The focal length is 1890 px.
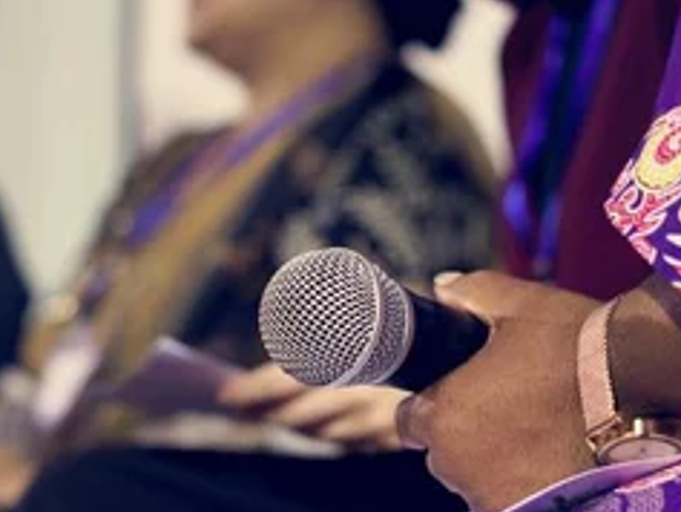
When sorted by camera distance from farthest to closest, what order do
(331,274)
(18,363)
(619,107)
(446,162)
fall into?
(18,363)
(446,162)
(619,107)
(331,274)

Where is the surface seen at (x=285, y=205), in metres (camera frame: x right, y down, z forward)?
(-0.05, -0.04, 1.58)

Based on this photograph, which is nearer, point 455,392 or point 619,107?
point 455,392

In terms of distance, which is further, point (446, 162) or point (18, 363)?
point (18, 363)

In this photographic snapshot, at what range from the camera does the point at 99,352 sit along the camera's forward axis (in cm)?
166

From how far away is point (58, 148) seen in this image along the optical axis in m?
3.03

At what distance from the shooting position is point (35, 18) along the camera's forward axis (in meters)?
3.07

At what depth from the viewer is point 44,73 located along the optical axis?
3050 mm

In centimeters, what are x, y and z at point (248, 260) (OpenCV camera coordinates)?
(-8, 0, 158)

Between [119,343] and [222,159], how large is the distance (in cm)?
20

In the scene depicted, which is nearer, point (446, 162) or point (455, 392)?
point (455, 392)

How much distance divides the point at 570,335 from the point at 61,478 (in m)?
0.41

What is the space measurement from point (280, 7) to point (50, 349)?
39cm

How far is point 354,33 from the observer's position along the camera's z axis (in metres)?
1.77

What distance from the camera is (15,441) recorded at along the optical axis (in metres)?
1.81

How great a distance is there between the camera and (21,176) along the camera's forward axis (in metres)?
3.10

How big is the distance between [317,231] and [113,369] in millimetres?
224

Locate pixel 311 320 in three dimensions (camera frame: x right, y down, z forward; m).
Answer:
(-0.01, 0.02, 0.67)

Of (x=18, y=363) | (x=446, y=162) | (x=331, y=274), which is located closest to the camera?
(x=331, y=274)

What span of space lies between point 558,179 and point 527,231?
5 cm

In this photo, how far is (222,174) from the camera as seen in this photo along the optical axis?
5.55 feet

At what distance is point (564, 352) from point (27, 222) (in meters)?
2.41

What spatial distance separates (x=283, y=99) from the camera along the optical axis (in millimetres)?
1755
